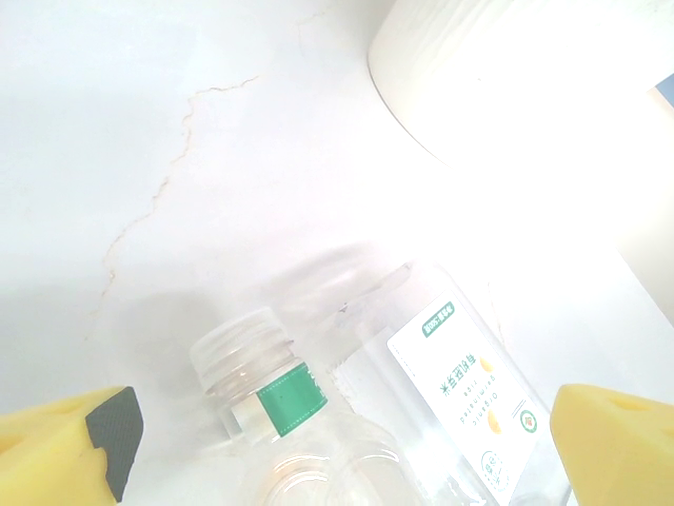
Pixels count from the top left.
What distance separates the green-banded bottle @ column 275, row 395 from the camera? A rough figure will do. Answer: From where the picture was taken, the green-banded bottle @ column 275, row 395 is about 153 mm away.
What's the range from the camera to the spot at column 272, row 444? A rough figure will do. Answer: The range from the camera to the spot at column 272, row 444 is 189 mm.
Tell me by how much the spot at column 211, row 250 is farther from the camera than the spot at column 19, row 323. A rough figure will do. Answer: The depth of the spot at column 211, row 250 minus the depth of the spot at column 19, row 323 comes out to 61 mm.
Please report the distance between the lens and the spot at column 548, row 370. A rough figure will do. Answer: In camera coordinates, the spot at column 548, row 370 has a depth of 323 mm.
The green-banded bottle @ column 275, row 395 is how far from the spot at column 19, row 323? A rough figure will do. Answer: Measured point to point, the spot at column 19, row 323 and the green-banded bottle @ column 275, row 395 are 107 mm apart.
